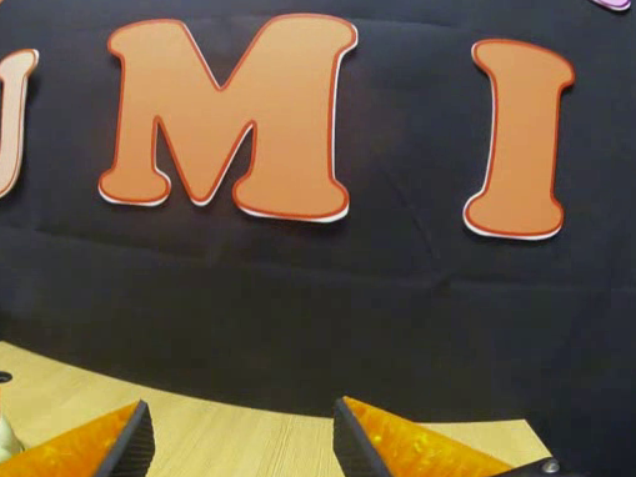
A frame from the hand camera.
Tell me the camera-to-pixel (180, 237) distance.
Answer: 53.0 centimeters
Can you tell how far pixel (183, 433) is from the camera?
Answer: 51.8 centimeters
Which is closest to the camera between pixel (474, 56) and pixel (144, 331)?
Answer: pixel (474, 56)
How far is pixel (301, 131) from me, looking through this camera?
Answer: 48.5 centimeters
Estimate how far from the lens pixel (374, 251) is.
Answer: 51.8 centimeters
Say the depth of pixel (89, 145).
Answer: 51.0 centimeters
